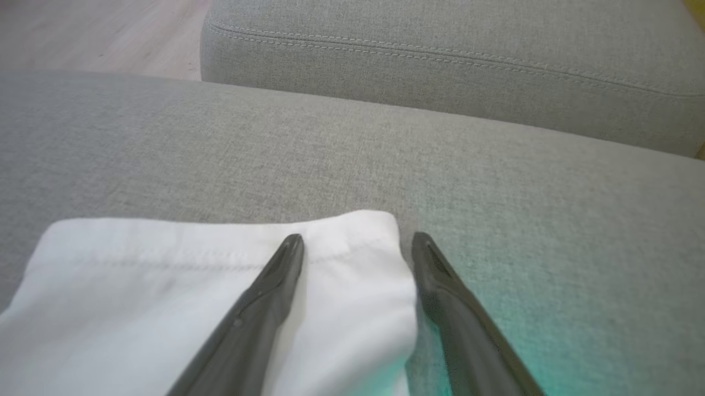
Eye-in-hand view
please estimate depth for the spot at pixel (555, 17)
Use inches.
Around 8.8 inches.
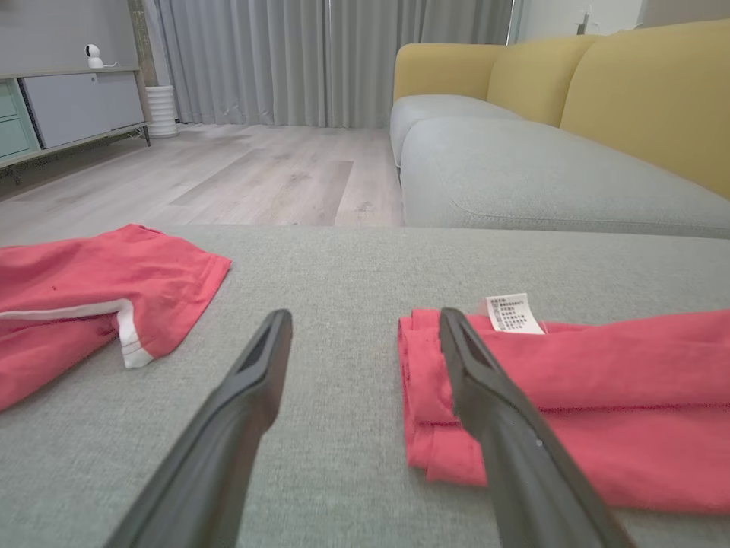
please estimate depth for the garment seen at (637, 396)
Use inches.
Around 6.9 inches.
